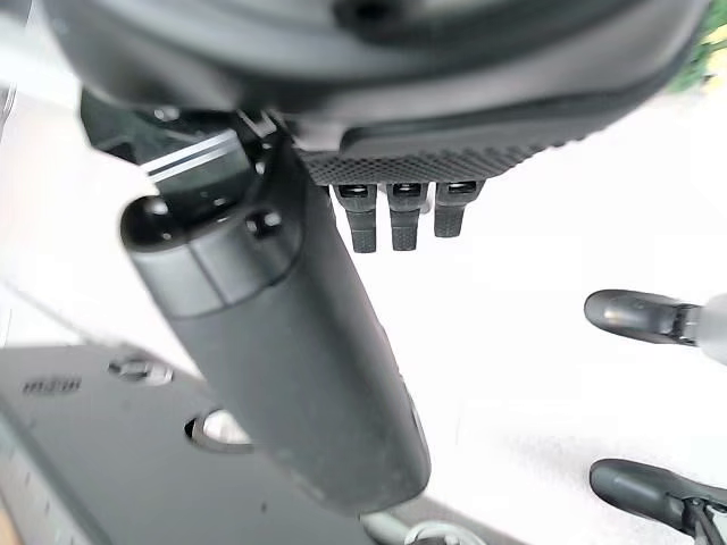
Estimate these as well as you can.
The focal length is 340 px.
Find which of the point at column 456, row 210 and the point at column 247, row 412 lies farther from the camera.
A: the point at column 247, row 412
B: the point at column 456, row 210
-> B
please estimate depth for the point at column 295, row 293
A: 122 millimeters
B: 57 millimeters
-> B
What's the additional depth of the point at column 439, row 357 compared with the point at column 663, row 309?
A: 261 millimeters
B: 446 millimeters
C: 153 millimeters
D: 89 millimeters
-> C
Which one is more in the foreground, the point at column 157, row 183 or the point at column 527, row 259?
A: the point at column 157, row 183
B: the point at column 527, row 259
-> A
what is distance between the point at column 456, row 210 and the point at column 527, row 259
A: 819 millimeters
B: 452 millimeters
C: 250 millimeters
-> B
